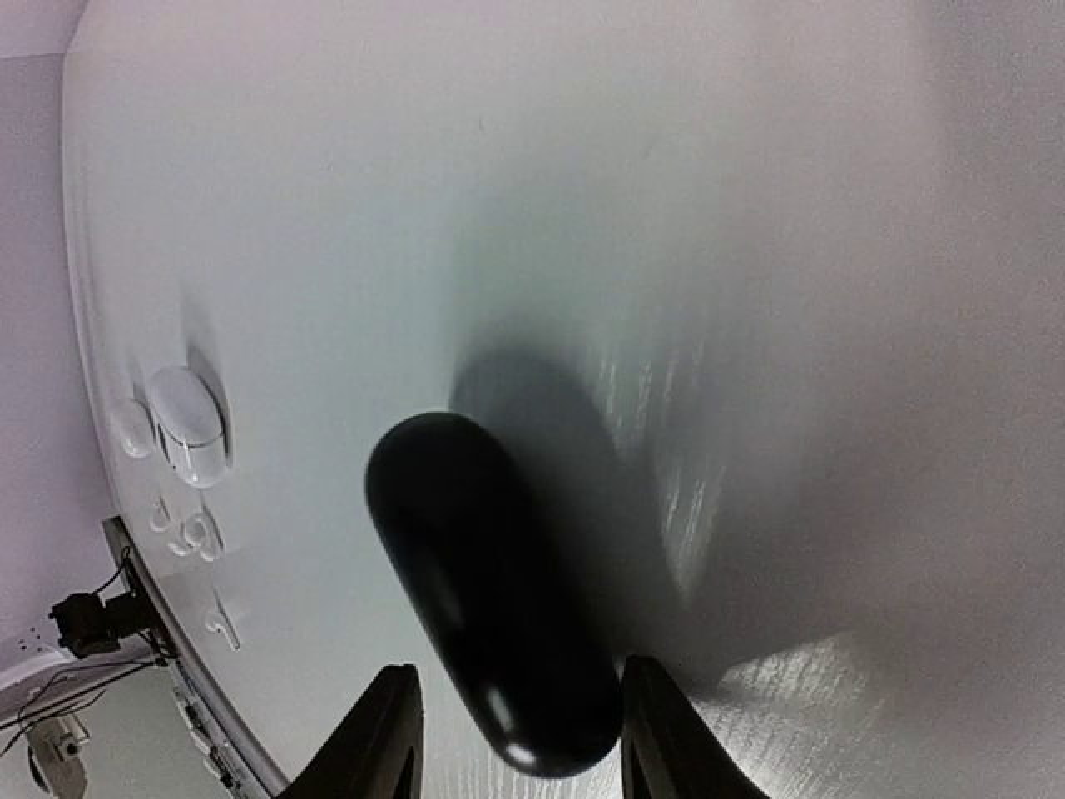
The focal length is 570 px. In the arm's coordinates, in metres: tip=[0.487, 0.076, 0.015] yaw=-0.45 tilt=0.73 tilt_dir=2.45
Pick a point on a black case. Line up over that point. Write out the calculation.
Black case: at (491, 600)
Where the gripper would land: (517, 692)
Gap right in the image ≈ 0.000 m
Gap up in the image ≈ 0.023 m
Image right, in the arm's axes = (cos(yaw), sin(yaw)) = (cos(-0.45), sin(-0.45)) = (0.900, -0.435)
Image up, in the arm's axes = (-sin(yaw), cos(yaw)) = (0.435, 0.900)
Move = gap right × image right + gap up × image up = 0.000 × (0.900, -0.435) + 0.023 × (0.435, 0.900) = (0.010, 0.021) m
Goal = tip + move = (0.487, 0.076) + (0.010, 0.021) = (0.497, 0.097) m
Length of the move = √(0.010² + 0.021²) = 0.023 m
Lined up to begin with (within 0.02 m)? 0.023 ≥ 0.02, so no
